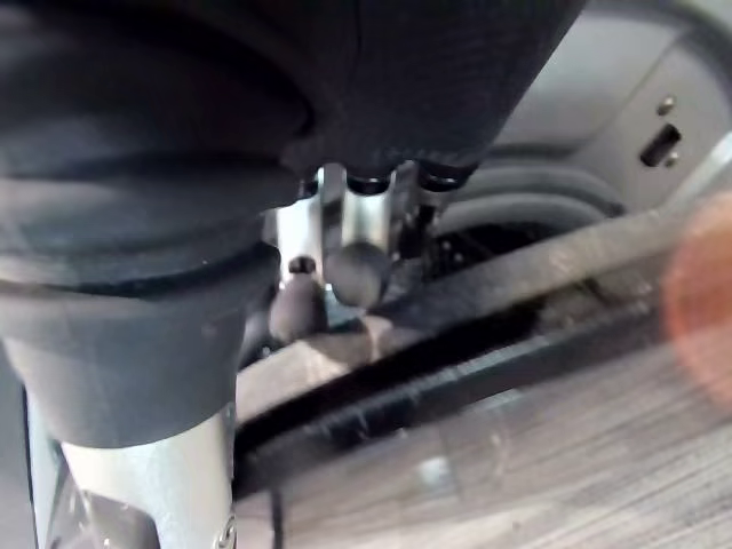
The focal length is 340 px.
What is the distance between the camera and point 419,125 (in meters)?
0.075

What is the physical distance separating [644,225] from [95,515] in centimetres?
15.9

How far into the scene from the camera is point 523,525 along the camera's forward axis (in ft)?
0.431

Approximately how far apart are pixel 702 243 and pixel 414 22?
0.350ft

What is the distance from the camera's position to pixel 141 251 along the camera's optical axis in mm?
50

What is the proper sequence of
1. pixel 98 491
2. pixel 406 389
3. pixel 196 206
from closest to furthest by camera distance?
pixel 196 206
pixel 98 491
pixel 406 389

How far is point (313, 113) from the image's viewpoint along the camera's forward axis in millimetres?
61

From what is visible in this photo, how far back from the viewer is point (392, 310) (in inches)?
4.17

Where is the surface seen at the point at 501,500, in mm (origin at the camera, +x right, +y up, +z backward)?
(53, -78, -127)

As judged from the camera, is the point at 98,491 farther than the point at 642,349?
No

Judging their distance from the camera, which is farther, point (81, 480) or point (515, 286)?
point (515, 286)

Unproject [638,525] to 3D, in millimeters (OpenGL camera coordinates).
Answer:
(112, -94, -135)

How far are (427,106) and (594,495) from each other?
0.150m

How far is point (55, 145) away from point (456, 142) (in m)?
0.076

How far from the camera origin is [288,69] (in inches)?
2.01

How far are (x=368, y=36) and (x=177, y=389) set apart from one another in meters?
0.065

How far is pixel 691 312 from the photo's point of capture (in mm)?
106

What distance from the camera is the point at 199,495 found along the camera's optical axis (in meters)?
0.076

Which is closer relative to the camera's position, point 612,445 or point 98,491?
point 98,491

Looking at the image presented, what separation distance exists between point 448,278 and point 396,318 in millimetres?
20

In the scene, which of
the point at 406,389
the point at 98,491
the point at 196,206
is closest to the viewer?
the point at 196,206

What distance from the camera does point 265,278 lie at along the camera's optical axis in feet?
0.211

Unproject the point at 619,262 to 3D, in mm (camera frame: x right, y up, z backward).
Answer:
(75, 7, -99)
